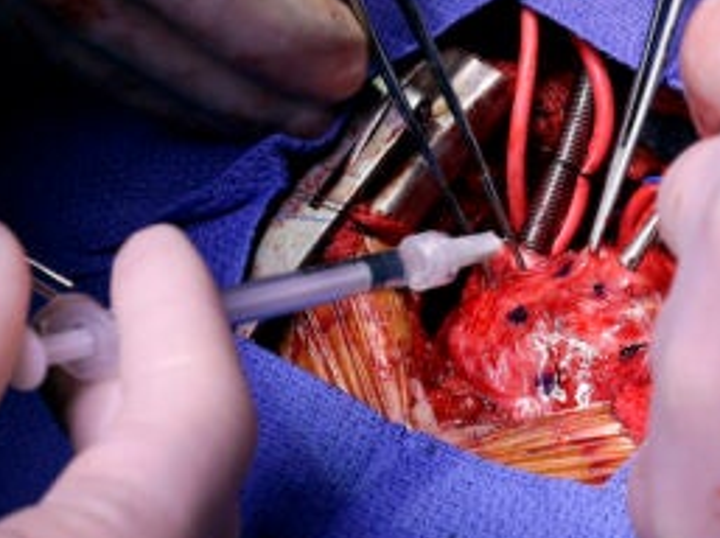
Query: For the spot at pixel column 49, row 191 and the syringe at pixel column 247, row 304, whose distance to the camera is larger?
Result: The spot at pixel column 49, row 191
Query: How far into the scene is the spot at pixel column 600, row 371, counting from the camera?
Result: 30.0 centimeters
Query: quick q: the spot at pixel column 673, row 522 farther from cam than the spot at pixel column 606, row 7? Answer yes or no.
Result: No
